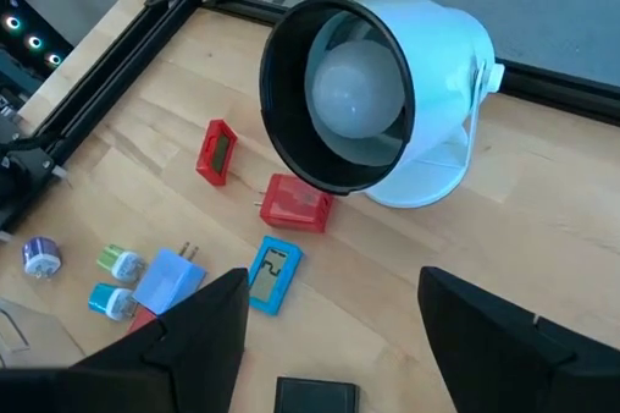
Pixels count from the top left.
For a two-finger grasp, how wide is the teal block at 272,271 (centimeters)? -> The physical width of the teal block at 272,271 comes out to 3.9 centimeters.
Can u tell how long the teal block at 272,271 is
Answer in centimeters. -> The real-world length of the teal block at 272,271 comes to approximately 6.5 centimeters.
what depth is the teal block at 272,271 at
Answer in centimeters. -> From where the picture was taken, the teal block at 272,271 is about 35.1 centimeters away.
